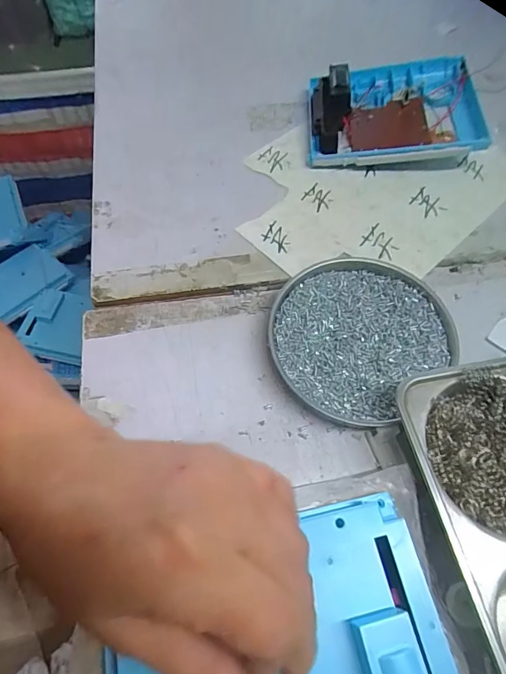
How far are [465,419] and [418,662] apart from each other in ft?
0.451

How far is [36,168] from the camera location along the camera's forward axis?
1.074 meters

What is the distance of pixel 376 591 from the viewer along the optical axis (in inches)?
7.97

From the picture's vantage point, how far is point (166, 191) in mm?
398

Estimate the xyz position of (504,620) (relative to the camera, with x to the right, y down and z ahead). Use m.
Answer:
(0.146, 0.164, 0.238)

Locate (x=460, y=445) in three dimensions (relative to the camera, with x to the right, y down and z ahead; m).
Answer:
(0.127, 0.066, 0.253)

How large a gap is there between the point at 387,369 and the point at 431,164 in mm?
237

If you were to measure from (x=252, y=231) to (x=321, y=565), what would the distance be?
27.0cm

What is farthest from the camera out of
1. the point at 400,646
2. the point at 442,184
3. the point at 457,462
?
the point at 442,184

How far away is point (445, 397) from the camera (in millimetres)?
271

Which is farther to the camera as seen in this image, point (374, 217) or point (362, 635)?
point (374, 217)

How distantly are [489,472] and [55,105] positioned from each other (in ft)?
3.664

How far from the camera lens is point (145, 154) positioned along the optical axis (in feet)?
1.441

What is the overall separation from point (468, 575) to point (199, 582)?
18.4 cm

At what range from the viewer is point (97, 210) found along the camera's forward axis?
1.252ft

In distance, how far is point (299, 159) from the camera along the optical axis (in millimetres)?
426

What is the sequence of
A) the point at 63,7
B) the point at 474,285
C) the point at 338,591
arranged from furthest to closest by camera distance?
the point at 63,7 > the point at 474,285 > the point at 338,591

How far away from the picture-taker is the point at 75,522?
0.141 meters

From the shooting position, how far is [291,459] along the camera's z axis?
0.289 meters

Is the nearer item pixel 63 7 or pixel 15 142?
pixel 15 142

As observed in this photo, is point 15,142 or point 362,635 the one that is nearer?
point 362,635

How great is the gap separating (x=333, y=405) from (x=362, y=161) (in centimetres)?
25.2

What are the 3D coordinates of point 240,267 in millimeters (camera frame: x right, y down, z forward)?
(-10, -59, 355)
